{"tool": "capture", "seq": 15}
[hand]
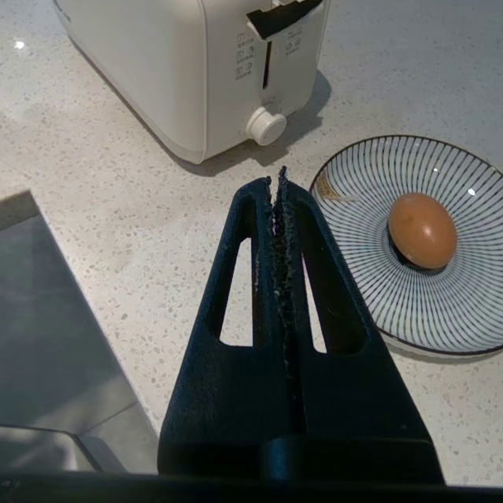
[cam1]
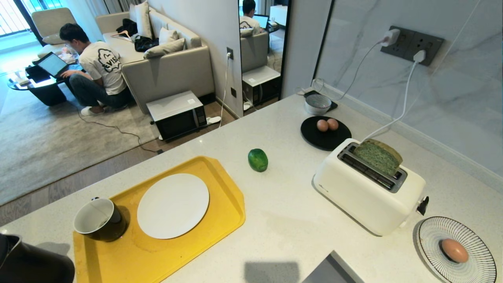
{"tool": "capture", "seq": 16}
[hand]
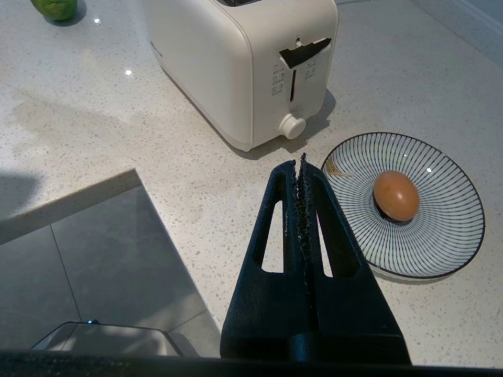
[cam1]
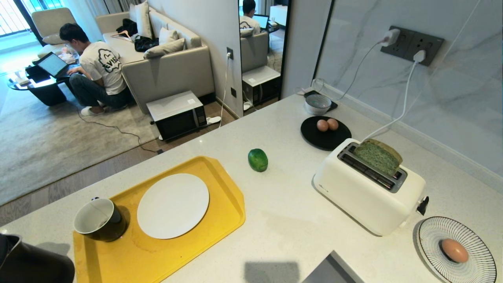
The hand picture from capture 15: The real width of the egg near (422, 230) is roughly 4.3 cm.
